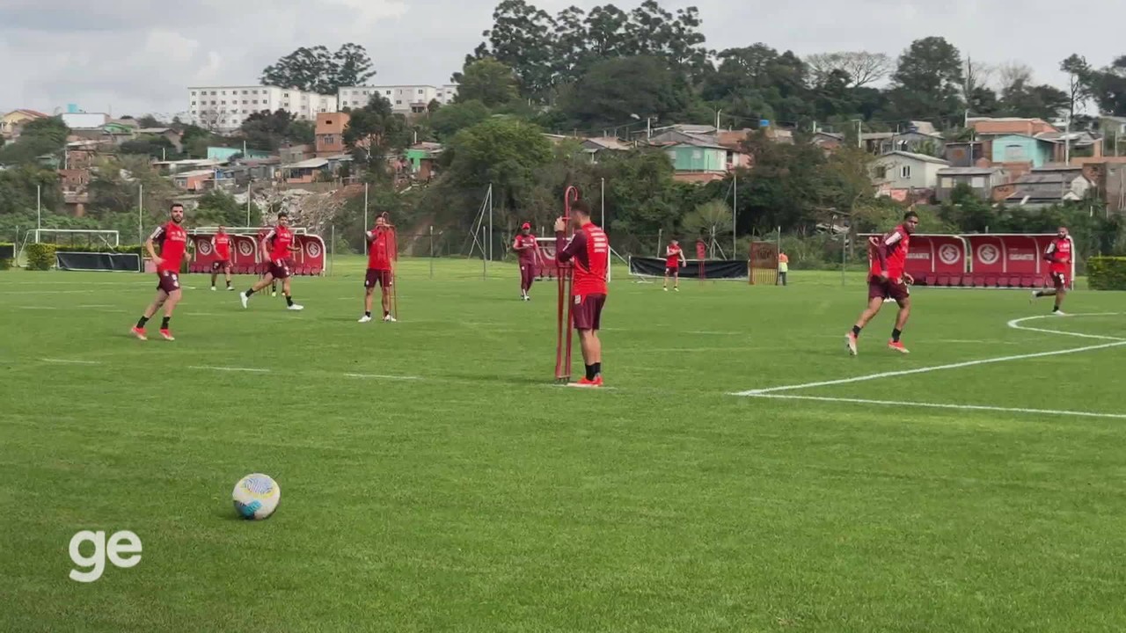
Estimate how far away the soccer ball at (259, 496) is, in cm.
772.3
